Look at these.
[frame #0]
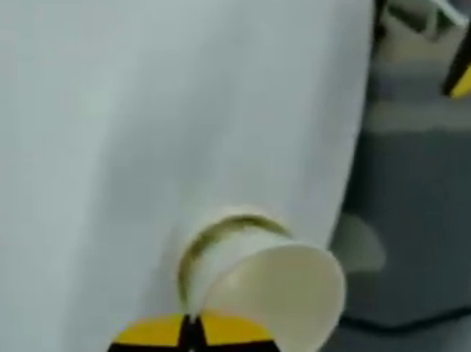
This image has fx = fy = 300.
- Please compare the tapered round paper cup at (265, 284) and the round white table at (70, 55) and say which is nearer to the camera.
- The tapered round paper cup.
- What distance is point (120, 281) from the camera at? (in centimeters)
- 22.0 centimeters.
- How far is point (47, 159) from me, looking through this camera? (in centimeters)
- 19.6 centimeters.
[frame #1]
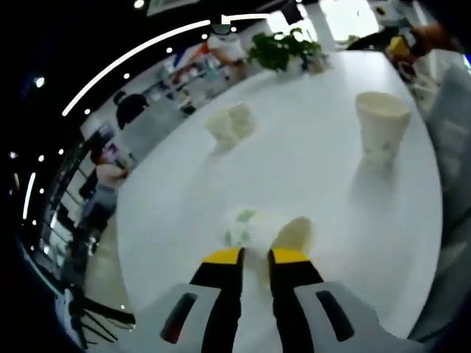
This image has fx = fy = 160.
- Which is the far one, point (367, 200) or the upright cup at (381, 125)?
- Point (367, 200).
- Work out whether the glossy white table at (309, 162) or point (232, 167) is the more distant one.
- Point (232, 167).
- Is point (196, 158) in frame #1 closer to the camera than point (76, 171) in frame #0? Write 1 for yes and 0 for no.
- 0
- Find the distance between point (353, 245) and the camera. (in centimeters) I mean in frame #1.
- 13.4 centimeters.
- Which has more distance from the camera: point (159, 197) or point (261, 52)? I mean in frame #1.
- Point (261, 52).
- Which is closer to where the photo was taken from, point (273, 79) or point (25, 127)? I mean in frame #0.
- Point (25, 127).
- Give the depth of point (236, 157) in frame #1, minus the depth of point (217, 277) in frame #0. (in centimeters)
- 23.1 centimeters.
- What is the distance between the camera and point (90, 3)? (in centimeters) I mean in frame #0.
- 19.5 centimeters.
